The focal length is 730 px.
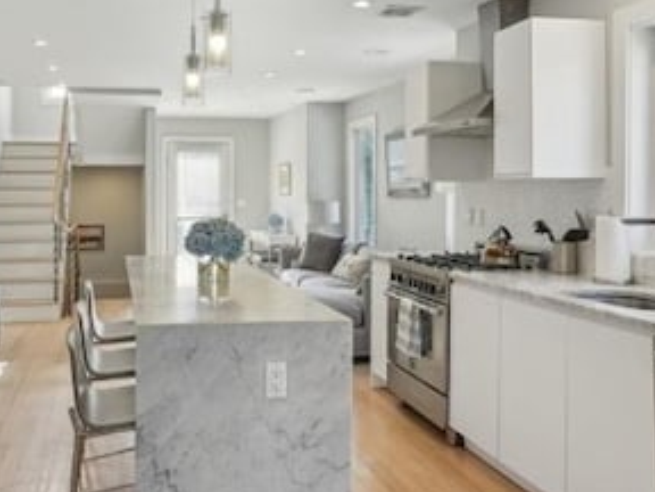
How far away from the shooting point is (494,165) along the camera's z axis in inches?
173

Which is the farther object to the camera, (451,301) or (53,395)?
(53,395)

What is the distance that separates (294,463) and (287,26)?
363 cm

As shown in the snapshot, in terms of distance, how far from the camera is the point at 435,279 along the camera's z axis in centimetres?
428

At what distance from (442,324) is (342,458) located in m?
1.79

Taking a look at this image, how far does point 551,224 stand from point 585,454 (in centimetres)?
174

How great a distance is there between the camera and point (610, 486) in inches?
116

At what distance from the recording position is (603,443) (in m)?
2.96

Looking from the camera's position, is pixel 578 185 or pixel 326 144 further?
pixel 326 144

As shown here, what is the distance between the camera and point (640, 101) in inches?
152

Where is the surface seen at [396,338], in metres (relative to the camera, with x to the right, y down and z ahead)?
(0.43, 0.59, 4.85)

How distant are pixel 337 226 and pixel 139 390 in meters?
7.17

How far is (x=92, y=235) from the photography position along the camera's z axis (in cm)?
1072

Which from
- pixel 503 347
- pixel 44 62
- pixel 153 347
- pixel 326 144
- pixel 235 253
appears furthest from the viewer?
pixel 326 144

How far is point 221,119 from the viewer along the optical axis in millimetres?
10869

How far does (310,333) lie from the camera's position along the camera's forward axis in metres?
2.49

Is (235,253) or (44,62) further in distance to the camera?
(44,62)

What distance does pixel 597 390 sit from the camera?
118 inches

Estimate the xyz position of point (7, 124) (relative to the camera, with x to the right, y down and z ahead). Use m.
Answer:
(-4.53, -1.72, 9.79)

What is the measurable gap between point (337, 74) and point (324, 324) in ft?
17.0

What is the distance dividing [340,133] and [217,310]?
7118 mm

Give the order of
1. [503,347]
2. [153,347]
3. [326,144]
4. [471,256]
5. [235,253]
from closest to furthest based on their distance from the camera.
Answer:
[153,347] < [235,253] < [503,347] < [471,256] < [326,144]

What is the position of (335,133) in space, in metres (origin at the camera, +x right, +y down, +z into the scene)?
(0.07, -1.46, 9.48)
